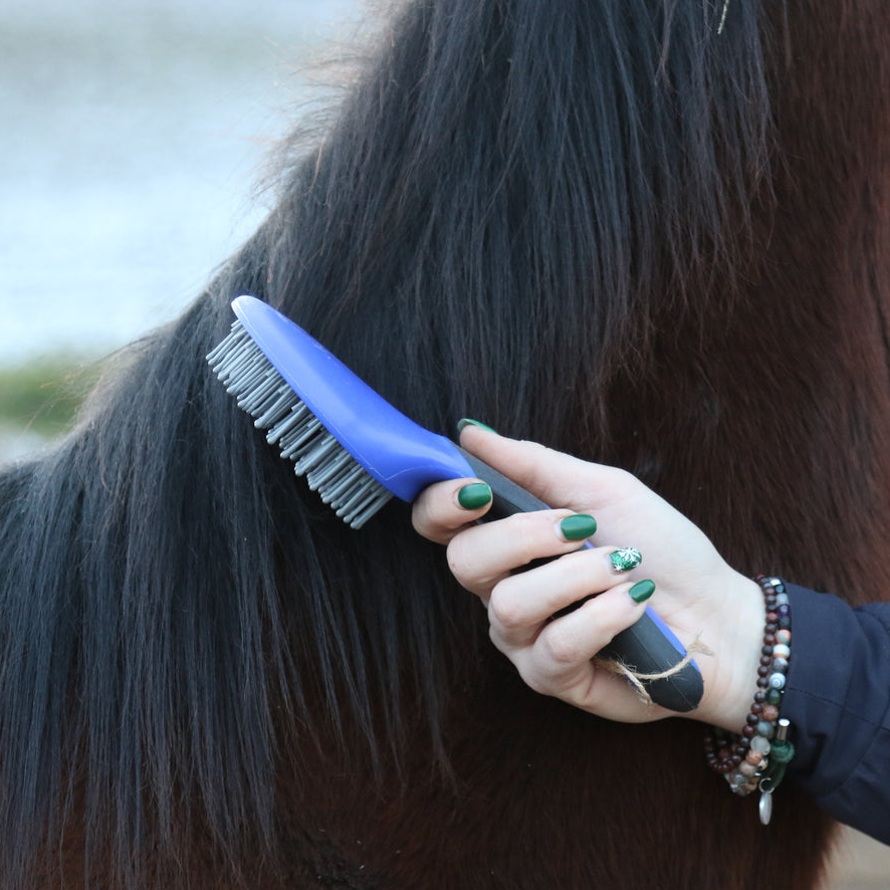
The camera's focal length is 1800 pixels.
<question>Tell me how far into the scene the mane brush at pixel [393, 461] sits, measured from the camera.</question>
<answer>Around 65.0 cm.</answer>
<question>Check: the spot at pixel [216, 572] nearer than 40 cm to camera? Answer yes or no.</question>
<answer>no</answer>
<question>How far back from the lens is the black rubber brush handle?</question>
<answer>Maybe 65.0 cm.</answer>
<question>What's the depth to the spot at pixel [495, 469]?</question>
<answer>Its depth is about 66.4 cm.</answer>
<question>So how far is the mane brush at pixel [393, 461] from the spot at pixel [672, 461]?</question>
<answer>It comes to 12.2 cm.</answer>
